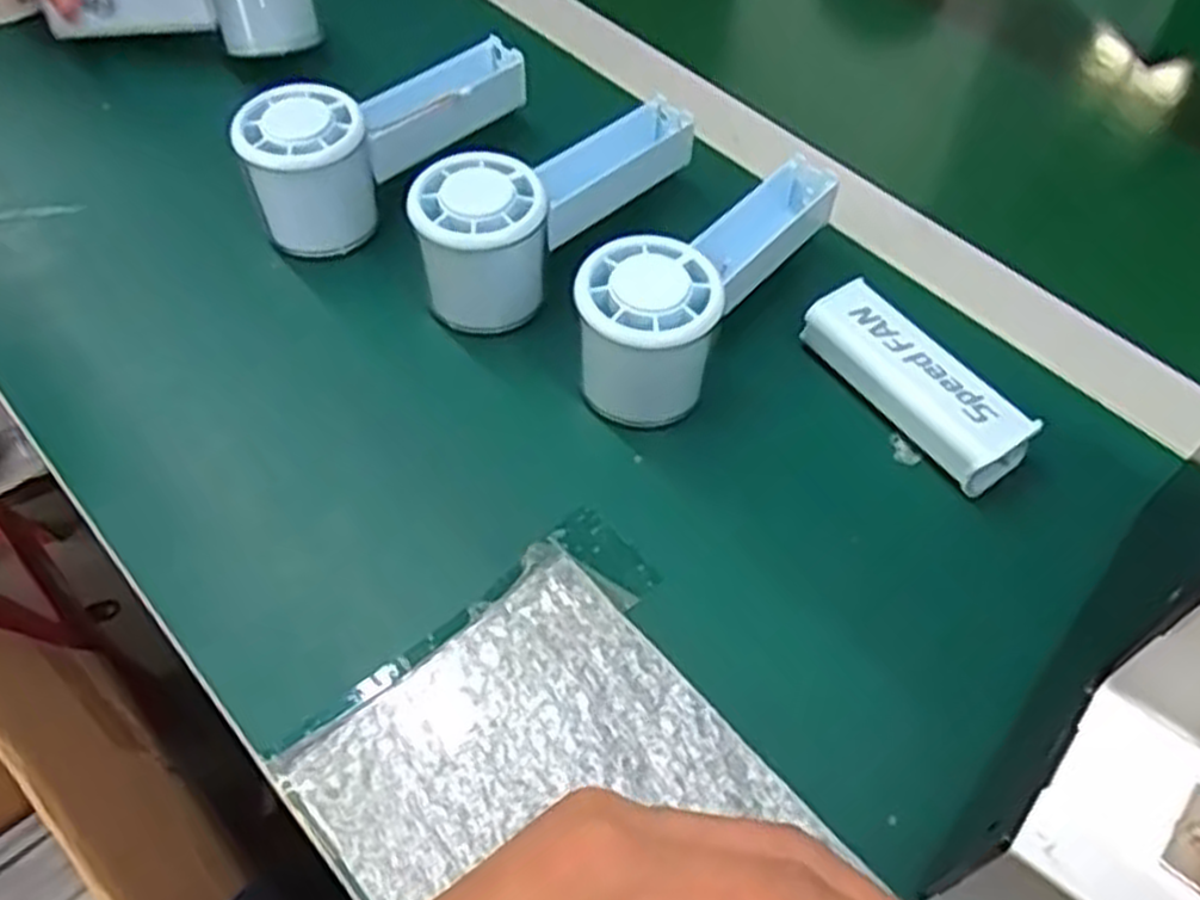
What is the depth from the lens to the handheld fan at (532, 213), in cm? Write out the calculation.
Opposite edges: (409, 223), (693, 144)
Physical size across the view ~ 13.5 cm
Apparent size = sqrt((693 - 409)**2 + (223 - 144)**2) = 295 px
Focal length ~ 960 px
Distance = focal length * physical size / apparent size = 960 * 13.5 / 295 = 43.9 cm
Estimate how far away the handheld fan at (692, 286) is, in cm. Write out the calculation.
Opposite edges: (798, 155), (605, 419)
Physical size across the view ~ 14.0 cm
Apparent size = sqrt((798 - 605)**2 + (419 - 155)**2) = 327 px
Distance = focal length * physical size / apparent size = 960 * 14.0 / 327 = 41.1 cm
